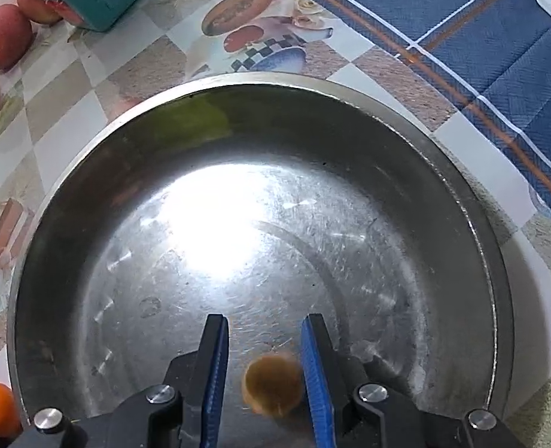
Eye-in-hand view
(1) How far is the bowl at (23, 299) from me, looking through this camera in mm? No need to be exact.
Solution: 163
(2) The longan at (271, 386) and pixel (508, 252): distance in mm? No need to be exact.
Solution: 116
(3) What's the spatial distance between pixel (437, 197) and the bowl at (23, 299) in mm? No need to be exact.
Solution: 207
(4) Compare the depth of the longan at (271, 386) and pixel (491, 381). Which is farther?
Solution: longan at (271, 386)
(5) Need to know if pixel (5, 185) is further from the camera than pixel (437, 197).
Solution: yes
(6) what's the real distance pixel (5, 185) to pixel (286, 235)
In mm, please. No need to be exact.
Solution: 236
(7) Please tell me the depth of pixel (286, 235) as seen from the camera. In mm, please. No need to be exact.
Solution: 167
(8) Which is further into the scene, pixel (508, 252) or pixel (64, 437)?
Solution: pixel (508, 252)
